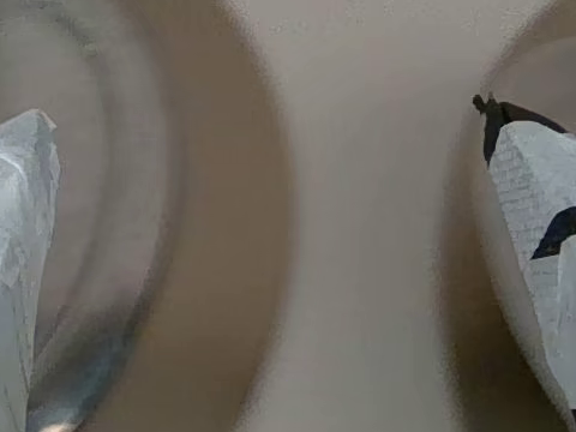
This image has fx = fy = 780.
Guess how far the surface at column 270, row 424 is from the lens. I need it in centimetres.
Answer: Roughly 18.8 centimetres
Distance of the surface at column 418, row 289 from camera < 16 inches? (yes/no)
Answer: Yes
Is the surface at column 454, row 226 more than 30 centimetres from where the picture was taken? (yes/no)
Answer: No
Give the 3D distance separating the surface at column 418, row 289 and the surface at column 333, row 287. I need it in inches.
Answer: Roughly 0.9 inches
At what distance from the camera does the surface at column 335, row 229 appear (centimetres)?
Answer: Roughly 22.0 centimetres
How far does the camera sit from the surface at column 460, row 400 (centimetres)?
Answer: Roughly 19.3 centimetres
